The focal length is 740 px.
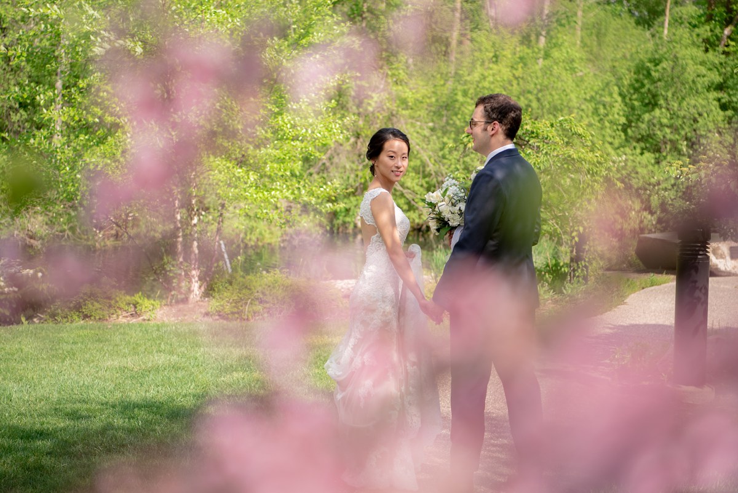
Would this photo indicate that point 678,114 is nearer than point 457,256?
No

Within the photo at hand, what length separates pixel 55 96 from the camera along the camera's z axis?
1223 cm

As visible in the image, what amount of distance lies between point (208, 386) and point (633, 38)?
33204 mm

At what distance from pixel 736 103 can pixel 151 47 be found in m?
15.3

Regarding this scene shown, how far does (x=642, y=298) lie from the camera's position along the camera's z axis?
42.4 ft

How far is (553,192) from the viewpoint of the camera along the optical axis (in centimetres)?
1356

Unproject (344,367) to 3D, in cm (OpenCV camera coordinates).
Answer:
(-16, 78, 475)

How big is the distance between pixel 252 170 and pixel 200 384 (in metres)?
6.35

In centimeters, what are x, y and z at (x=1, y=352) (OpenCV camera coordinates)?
(-436, 126, 879)

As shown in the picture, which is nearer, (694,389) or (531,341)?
(531,341)

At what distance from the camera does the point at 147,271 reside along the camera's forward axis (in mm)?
13711

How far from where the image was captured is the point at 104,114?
1218cm

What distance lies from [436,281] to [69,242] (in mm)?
7284

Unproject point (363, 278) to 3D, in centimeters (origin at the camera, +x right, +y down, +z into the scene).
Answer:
(-4, 20, 471)

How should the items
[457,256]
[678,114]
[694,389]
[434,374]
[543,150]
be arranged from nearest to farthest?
[457,256], [434,374], [694,389], [543,150], [678,114]

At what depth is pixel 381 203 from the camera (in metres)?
4.50

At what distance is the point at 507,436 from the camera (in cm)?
558

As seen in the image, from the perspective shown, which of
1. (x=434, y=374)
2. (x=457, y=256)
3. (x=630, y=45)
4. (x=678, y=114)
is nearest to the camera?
(x=457, y=256)

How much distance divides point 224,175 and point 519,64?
1092 cm

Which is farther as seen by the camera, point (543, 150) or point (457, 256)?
point (543, 150)

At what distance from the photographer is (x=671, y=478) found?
445 centimetres

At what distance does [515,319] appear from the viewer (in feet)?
13.8

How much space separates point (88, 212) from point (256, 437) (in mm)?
9057
